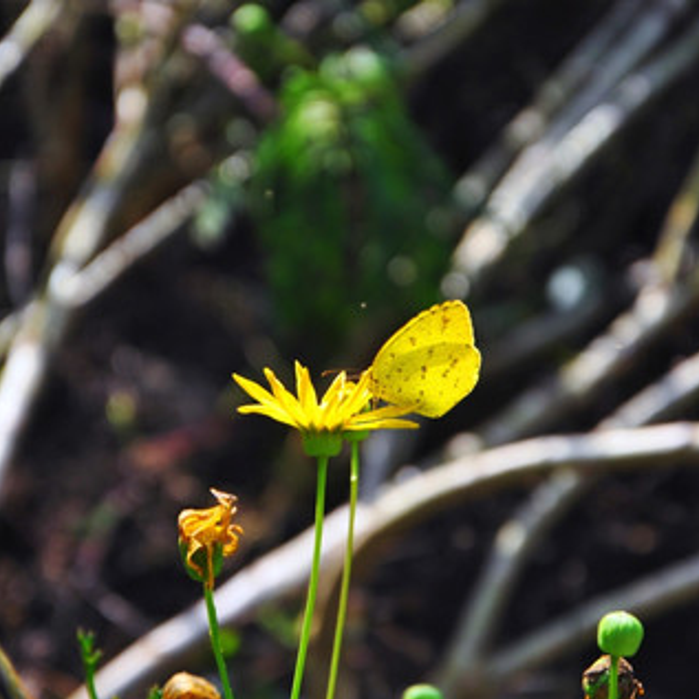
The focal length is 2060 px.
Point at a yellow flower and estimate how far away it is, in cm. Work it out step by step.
Position in the image: (323, 411)
Edges: (239, 384), (415, 424)
Span in the image = sqrt((415 - 239)**2 + (424 - 384)**2) = 180 px
True span ~ 4.1 cm
Depth = focal length * true span / span in the image = 2060 * 4.1 / 180 = 46.9 cm
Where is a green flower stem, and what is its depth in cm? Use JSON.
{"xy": [226, 678], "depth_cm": 46.0}
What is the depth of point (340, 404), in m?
0.472
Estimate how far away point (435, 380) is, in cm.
47.1
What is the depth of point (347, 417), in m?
0.471
